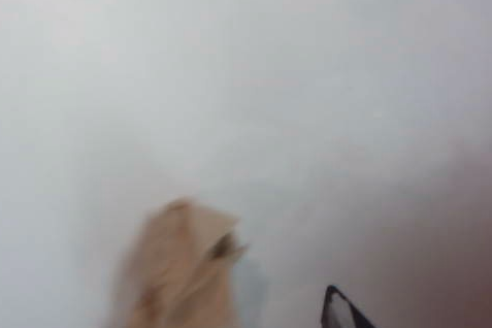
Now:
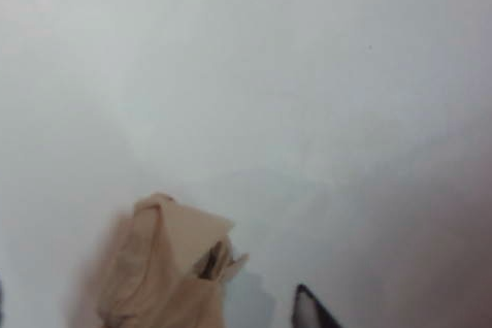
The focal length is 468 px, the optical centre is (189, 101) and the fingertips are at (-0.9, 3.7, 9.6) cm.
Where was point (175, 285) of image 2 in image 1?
[196, 263]
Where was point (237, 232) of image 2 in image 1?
[242, 226]
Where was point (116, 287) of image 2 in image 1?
[151, 265]
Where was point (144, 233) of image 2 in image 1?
[172, 226]
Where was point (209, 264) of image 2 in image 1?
[220, 249]
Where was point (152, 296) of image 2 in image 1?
[179, 271]
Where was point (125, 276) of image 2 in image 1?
[158, 257]
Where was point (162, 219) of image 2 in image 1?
[187, 215]
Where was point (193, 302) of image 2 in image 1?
[209, 276]
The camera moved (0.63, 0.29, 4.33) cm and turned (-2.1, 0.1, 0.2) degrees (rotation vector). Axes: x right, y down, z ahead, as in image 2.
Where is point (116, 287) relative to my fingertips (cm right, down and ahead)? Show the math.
Same point in image 1: (151, 265)
Lens distortion: small
Corrected for the turn = (151, 265) rotated by (2.1, -0.1, -0.2) degrees = (151, 246)
Disparity in y = 246 − 287 = -41 px
Pixels from centre = 246 − 101 = 145 px
Depth = (focal length × move down − pixels from centre × move ahead) ÷ disparity = (468 × 0.29 − 145 × 4.33) ÷ (-41) = (135.72 − 627.85) ÷ (-41) = -492.13 ÷ (-41) = 12.0 cm
Right of the camera = (x − centre x) × depth ÷ focal length = (116 − 189) × 12.0 ÷ 468 = -1.9 cm
Down from the camera = (y − centre y) × depth ÷ focal length = (287 − 101) × 12.0 ÷ 468 = 4.8 cm
Offset = (right, down, depth) − fingertips = (-1.9, 4.8, 12.0) − (-0.9, 3.7, 9.6) = (-1.0, 1.1, 2.4) cm
If I closed now, would that point be between the fingertips? no
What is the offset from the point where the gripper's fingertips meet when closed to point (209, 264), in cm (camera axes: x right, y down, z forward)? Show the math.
Same point in image 1: (220, 249)
Lens distortion: small
Corrected for the turn = (220, 249) rotated by (2.1, -0.1, -0.2) degrees = (219, 230)
Disparity in y = 230 − 264 = -34 px
Pixels from centre = 230 − 101 = 129 px
Depth = (focal length × move down − pixels from centre × move ahead) ÷ disparity = (468 × 0.29 − 129 × 4.33) ÷ (-34) = (135.72 − 558.57) ÷ (-34) = -422.85 ÷ (-34) = 12.4 cm
Right of the camera = (x − centre x) × depth ÷ focal length = (209 − 189) × 12.4 ÷ 468 = 0.5 cm
Down from the camera = (y − centre y) × depth ÷ focal length = (264 − 101) × 12.4 ÷ 468 = 4.3 cm
Offset = (right, down, depth) − fingertips = (0.5, 4.3, 12.4) − (-0.9, 3.7, 9.6) = (1.4, 0.6, 2.8) cm
If I closed now, would that point be between the fingertips? no
